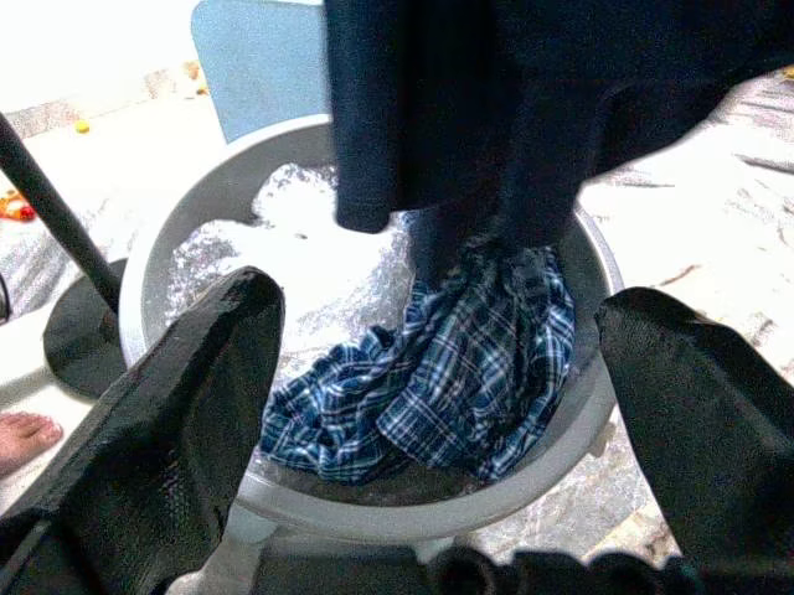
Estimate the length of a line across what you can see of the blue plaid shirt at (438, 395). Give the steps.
Actual size ≈ 23.1 cm
Edges: (327, 482), (570, 293)
Apparent size = √((570 - 327)² + (482 - 293)²) = 308 px
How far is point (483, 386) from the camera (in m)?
0.33
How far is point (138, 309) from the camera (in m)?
0.31
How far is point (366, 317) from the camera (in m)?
0.34
